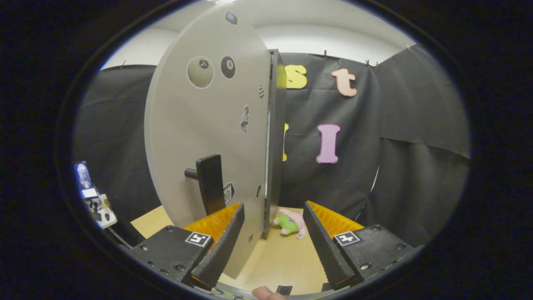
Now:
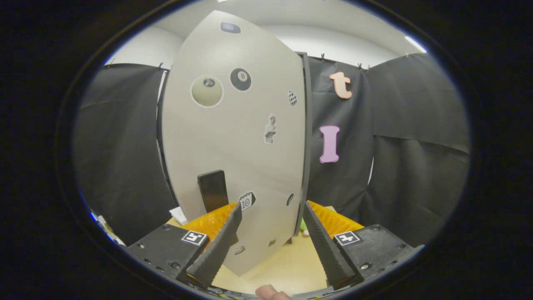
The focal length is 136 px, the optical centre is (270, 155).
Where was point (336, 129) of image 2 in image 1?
[336, 128]
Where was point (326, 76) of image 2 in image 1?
[328, 73]
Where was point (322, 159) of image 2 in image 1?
[319, 159]
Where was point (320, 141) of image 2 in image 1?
[318, 140]
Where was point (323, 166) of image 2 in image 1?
[321, 166]
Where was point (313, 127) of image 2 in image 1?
[310, 125]
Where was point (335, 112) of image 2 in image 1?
[336, 111]
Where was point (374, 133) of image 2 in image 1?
[381, 136]
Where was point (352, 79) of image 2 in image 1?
[357, 76]
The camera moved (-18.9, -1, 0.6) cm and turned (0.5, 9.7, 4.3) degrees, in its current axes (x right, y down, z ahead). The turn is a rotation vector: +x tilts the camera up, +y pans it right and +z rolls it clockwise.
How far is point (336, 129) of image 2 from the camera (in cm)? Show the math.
In image 1: (336, 128)
Lens distortion: too large to triangulate
Depth by eye: about 89.4 cm
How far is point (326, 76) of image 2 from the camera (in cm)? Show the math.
In image 1: (328, 73)
Lens distortion: too large to triangulate
Depth by eye: about 81.5 cm
